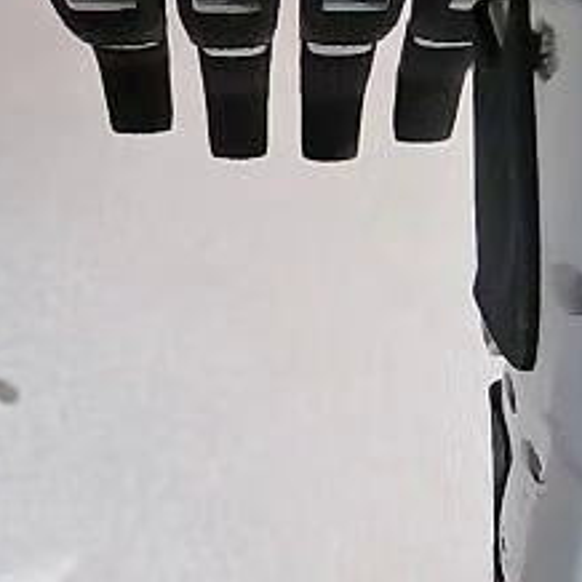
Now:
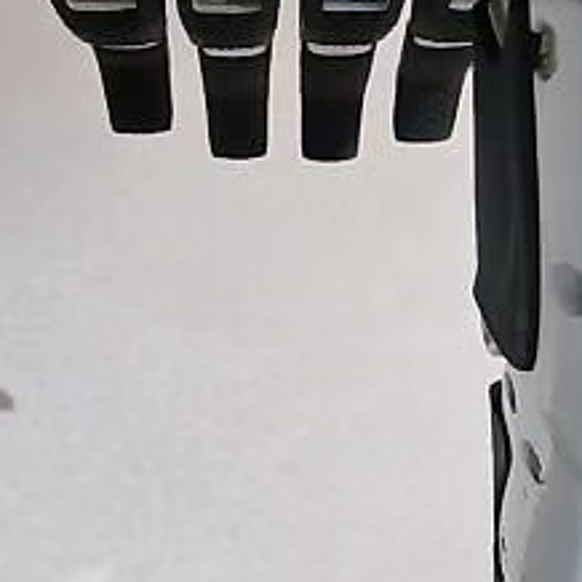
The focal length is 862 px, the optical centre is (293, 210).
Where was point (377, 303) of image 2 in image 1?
[370, 298]
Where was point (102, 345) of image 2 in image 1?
[84, 327]
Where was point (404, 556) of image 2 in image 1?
[388, 557]
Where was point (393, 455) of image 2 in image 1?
[381, 453]
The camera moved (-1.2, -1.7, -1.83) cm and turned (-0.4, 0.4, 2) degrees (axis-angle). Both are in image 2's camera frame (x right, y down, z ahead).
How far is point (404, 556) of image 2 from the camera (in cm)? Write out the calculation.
In image 1: (388, 557)
Lens distortion: small
Without the rotation = (388, 557) rotated by (0.4, -0.4, -2) degrees = (394, 546)
Disparity in x = 394 - 404 = -10 px
Pixels from centre = 394 - 293 = 101 px
Depth = (focal length * move right - pixels from centre * move ahead) / disparity = (862 * (-1.2) - 101 * (-1.83)) / (-10) = (-1034.4 - (-184.83)) / (-10) = -849.57 / (-10) = 85.0 cm
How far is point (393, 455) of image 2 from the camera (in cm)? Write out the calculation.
In image 1: (381, 453)
Lens distortion: small
Without the rotation = (381, 453) rotated by (0.4, -0.4, -2) degrees = (383, 443)
Disparity in y = 443 - 455 = -12 px
Pixels from centre = 443 - 210 = 233 px
Depth = (focal length * move down - pixels from centre * move ahead) / disparity = (862 * (-1.7) - 233 * (-1.83)) / (-12) = (-1465.4 - (-426.39)) / (-12) = -1039.01 / (-12) = 86.6 cm
